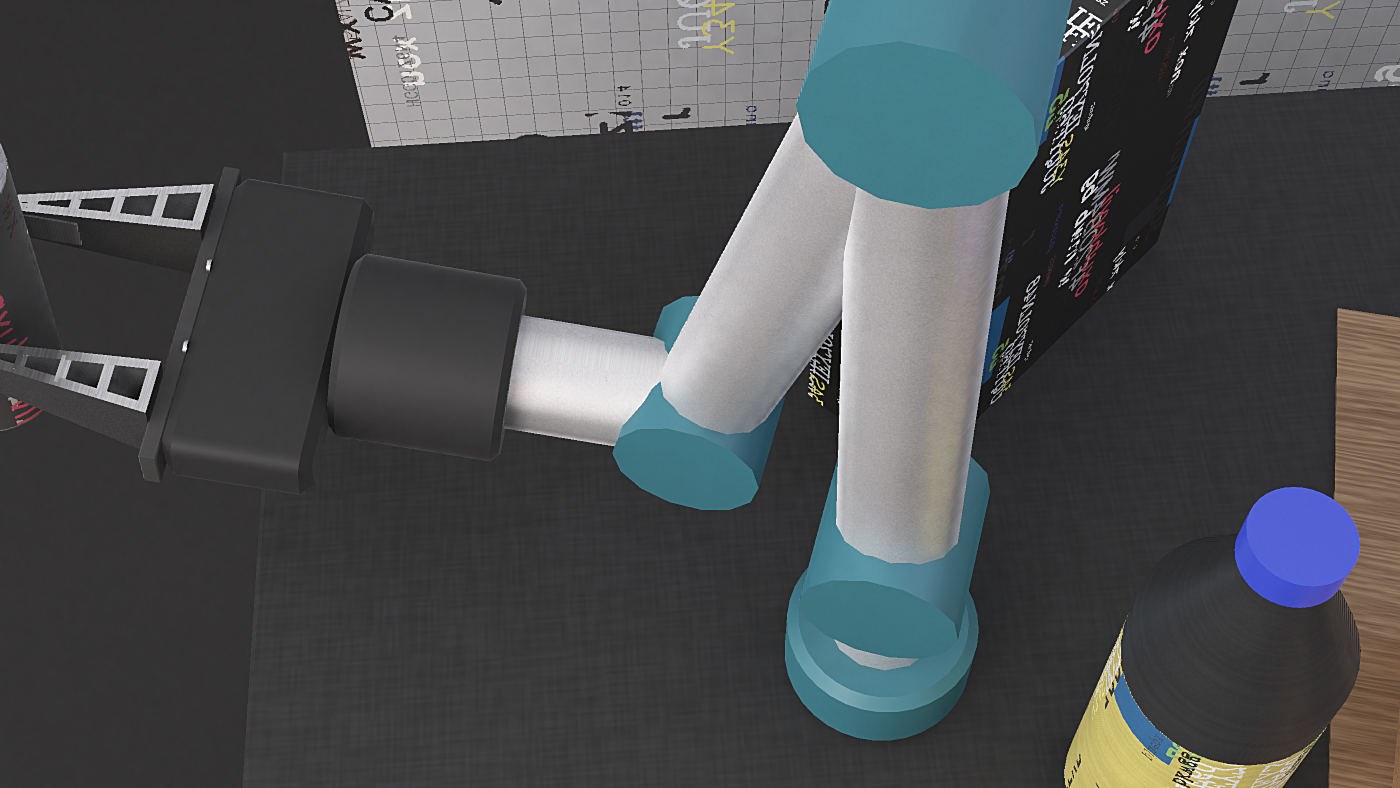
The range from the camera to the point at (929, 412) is 51.0 cm.
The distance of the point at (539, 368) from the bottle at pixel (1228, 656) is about 25.1 cm.
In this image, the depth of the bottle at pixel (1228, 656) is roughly 51.6 cm.
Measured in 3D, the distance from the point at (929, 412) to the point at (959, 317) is 4.3 cm.
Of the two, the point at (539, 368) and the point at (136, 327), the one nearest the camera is the point at (539, 368).
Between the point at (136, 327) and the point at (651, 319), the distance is 115.9 cm.
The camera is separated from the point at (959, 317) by 47.4 cm.
